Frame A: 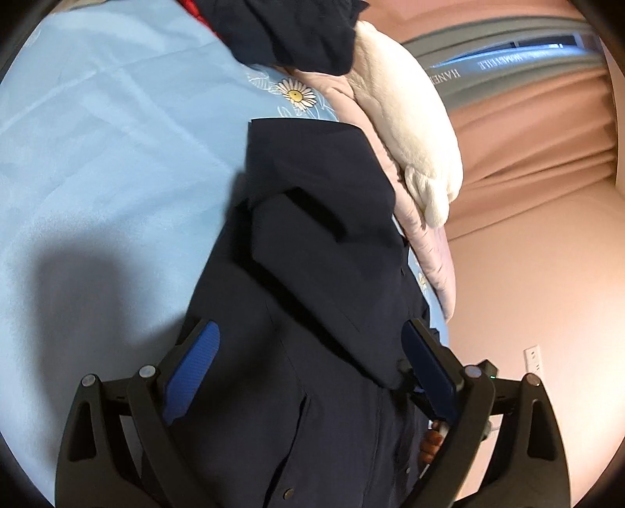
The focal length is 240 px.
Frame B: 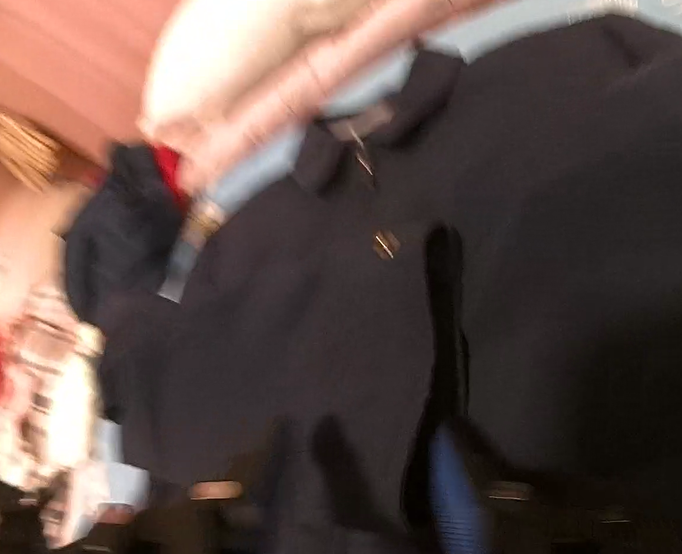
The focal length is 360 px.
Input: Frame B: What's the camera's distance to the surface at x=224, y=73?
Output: Approximately 39.3 centimetres
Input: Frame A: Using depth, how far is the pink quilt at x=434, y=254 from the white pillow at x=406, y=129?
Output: Approximately 40.8 centimetres
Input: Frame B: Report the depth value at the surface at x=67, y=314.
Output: Approximately 81.5 centimetres
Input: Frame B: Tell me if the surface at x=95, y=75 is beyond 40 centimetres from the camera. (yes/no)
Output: Yes
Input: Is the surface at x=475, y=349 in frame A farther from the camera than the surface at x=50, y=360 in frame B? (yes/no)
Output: Yes
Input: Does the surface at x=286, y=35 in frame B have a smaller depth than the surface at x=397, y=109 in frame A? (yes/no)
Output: Yes
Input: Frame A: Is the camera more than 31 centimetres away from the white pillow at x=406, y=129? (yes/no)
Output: Yes
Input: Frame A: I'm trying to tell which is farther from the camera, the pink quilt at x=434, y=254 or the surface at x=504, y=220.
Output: The surface at x=504, y=220
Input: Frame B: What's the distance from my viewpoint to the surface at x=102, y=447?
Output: Approximately 47.1 centimetres
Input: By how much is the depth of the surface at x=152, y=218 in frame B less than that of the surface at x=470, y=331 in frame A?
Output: 65.7 centimetres
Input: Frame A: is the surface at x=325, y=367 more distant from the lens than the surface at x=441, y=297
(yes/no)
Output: No
